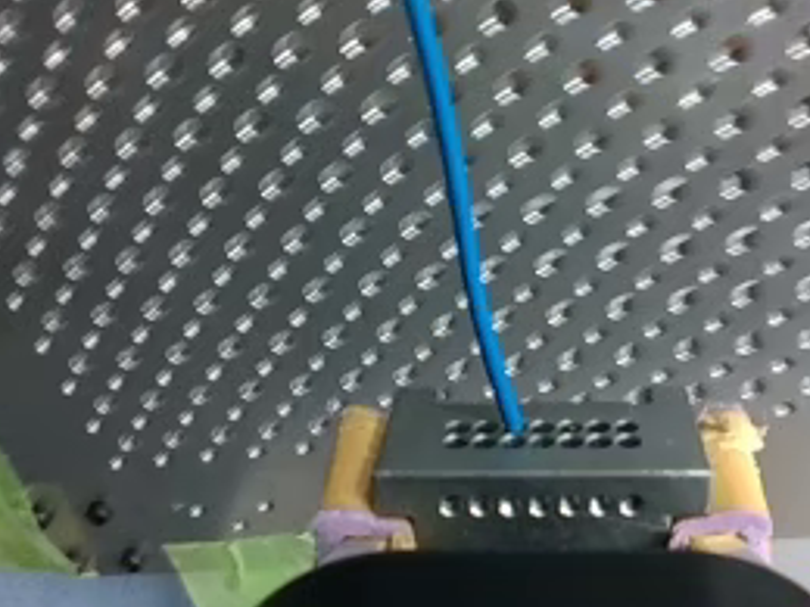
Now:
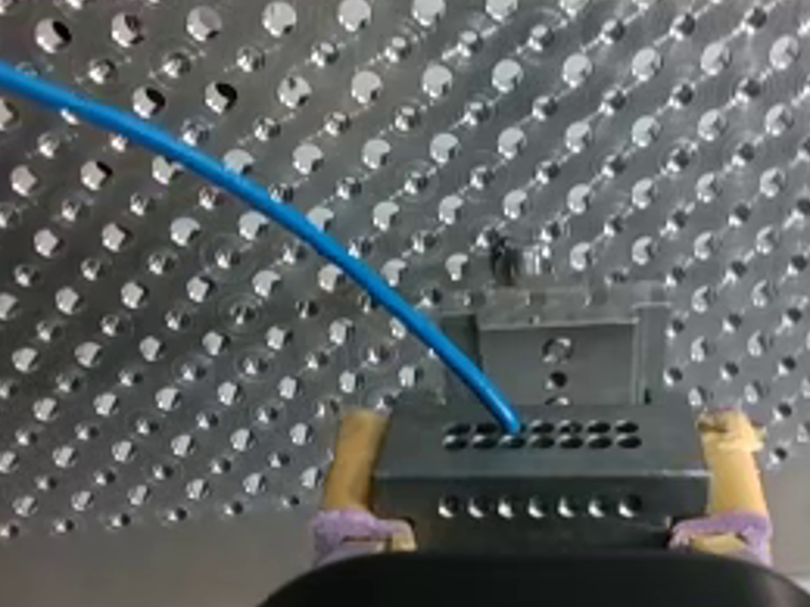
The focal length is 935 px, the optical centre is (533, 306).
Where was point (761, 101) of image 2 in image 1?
out of view
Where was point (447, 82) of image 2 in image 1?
out of view
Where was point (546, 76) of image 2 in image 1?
out of view
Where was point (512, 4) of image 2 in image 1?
out of view
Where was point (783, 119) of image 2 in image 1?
out of view
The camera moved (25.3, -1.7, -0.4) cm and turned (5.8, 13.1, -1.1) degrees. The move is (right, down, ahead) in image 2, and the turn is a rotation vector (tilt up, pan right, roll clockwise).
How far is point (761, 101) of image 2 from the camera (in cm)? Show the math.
Match in image 1: out of view, so can't triangulate
Depth ≈ 29.9 cm
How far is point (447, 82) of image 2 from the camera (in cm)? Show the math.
Match in image 1: out of view, so can't triangulate
Depth ≈ 28.4 cm
